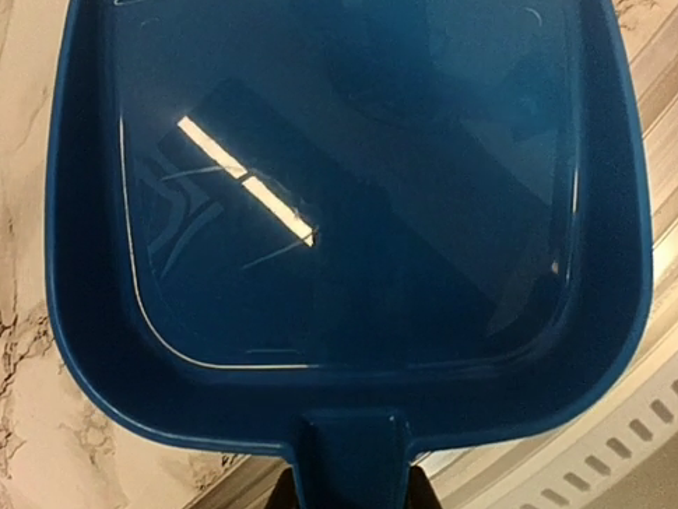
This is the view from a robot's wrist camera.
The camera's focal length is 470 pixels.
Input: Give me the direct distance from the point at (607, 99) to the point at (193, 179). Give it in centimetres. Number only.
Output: 9.0
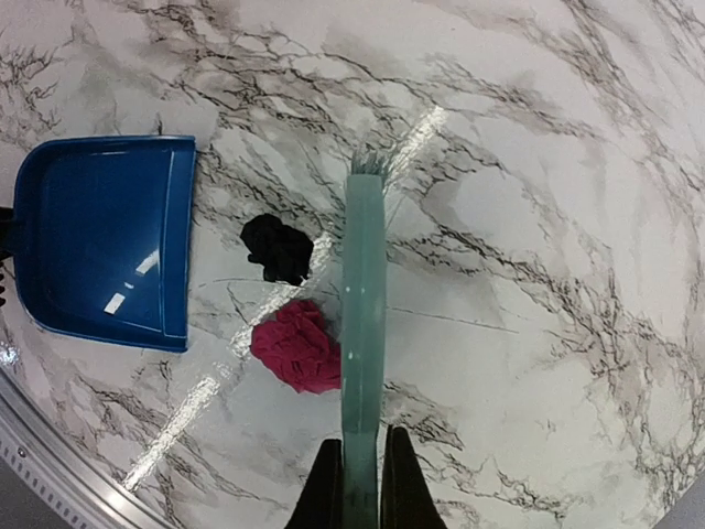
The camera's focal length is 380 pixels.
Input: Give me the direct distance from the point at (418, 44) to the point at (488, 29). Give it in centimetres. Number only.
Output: 5.0
